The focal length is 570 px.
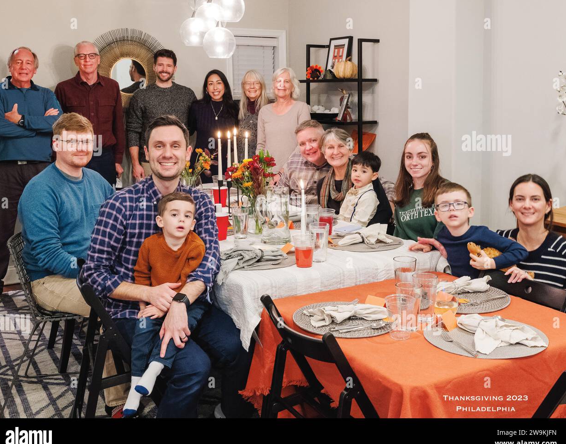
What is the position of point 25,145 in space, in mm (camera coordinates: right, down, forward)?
(-1909, -564, 4223)

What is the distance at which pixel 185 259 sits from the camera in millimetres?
2150

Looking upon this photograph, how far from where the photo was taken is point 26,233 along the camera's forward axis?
2.60 m

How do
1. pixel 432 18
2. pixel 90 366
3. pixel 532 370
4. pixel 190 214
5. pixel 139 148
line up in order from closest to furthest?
pixel 532 370 → pixel 190 214 → pixel 90 366 → pixel 432 18 → pixel 139 148

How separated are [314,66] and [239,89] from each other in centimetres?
110

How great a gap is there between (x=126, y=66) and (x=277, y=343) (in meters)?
3.91

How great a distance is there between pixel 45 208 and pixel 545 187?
2186 mm

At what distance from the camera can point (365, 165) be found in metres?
3.17

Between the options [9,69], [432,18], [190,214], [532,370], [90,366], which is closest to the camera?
[532,370]

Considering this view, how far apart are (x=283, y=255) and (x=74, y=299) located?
38.8 inches

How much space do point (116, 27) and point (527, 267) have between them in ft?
13.8

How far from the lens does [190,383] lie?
1.95 metres

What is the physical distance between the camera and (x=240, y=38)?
18.9 feet

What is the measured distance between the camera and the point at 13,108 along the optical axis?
4182 millimetres

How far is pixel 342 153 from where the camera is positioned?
342 centimetres

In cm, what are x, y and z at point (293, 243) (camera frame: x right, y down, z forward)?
(5, 10, 253)

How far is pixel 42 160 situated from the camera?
4.31 m

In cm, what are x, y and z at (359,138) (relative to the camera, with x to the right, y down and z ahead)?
(63, -69, 471)

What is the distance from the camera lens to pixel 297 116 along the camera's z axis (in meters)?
4.68

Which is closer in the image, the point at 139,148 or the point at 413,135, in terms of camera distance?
the point at 413,135

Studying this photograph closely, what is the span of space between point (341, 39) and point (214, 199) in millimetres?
2303

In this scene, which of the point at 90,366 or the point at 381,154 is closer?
the point at 90,366

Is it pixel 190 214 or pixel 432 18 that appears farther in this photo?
pixel 432 18
